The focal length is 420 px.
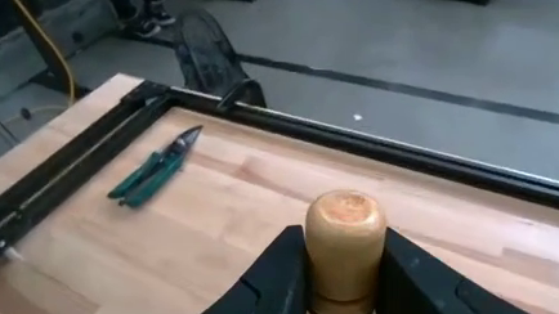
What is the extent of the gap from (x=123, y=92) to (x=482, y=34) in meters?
2.28

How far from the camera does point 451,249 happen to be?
1.369ft

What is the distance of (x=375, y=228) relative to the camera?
87mm

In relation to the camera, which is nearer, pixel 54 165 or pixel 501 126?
pixel 54 165

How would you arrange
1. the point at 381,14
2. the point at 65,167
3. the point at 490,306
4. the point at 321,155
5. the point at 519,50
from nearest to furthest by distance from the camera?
the point at 490,306
the point at 321,155
the point at 65,167
the point at 519,50
the point at 381,14

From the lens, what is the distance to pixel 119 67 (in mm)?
2748

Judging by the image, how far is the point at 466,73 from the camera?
2.13 metres

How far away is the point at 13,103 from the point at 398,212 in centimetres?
288.6

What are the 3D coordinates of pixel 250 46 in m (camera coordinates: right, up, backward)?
(-0.181, 0.707, -2.734)

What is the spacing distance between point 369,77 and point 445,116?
506 millimetres

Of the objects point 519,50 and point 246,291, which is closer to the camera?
point 246,291

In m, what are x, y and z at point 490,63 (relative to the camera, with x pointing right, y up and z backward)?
(1.119, 0.496, -2.166)

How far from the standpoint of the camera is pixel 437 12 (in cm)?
268.6

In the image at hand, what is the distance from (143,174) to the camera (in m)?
0.57

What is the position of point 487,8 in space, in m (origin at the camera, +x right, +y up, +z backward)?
(1.334, 0.954, -2.622)

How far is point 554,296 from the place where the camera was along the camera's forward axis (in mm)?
362

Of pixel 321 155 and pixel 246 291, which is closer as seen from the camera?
pixel 246 291

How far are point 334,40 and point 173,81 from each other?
1.01 metres

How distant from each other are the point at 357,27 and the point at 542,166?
1512 millimetres

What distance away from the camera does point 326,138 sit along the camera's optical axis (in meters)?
0.56

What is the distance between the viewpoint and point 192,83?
1.67m

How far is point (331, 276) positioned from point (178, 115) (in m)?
0.62

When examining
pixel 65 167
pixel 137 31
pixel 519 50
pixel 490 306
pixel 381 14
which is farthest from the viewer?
pixel 137 31
